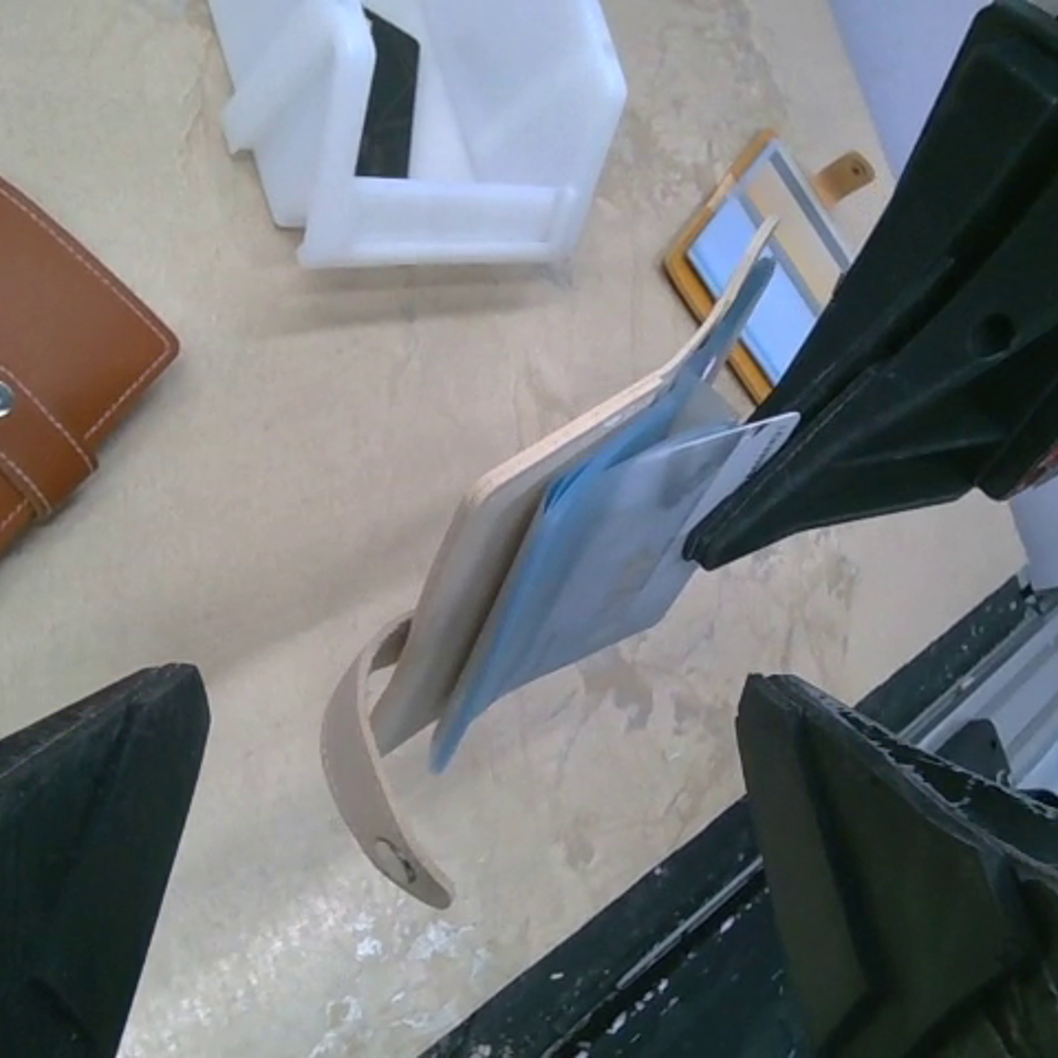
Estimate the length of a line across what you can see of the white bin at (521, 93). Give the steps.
Real size ~ 13.6 cm
Edges: (225, 133), (613, 133)
Size in pixels = 613 - 225 = 388 px
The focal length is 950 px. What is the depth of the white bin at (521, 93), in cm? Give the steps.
Distance from the camera = focal length * real size / size in pixels = 950 * 13.6 / 388 = 33.3 cm
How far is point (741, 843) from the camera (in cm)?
41.0
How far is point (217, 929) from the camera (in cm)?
26.7
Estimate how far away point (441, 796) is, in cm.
32.1
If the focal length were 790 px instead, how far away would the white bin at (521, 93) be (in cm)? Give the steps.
Distance from the camera = focal length * real size / size in pixels = 790 * 13.6 / 388 = 27.7 cm
